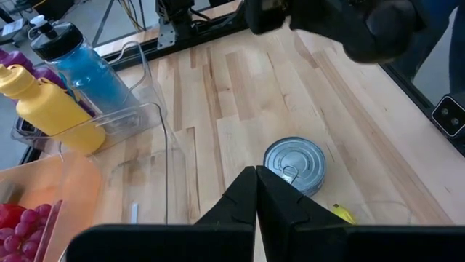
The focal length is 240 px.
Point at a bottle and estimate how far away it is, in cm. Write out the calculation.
Position in the image: (47, 108)
Edge pixels: (36, 127), (61, 89)
Apparent size = √((61 - 36)² + (127 - 89)²) = 45 px
Physical size ≈ 7.5 cm
Depth = focal length · physical size / apparent size = 240 · 7.5 / 45 = 40.0 cm
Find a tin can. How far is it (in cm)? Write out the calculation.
Position in the image: (294, 159)
Edge pixels: (274, 143), (323, 179)
Apparent size = √((323 - 274)² + (179 - 143)²) = 61 px
Physical size ≈ 8.4 cm
Depth = focal length · physical size / apparent size = 240 · 8.4 / 61 = 33.0 cm
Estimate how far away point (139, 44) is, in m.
0.674
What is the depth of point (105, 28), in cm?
311.5
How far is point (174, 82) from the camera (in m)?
0.549
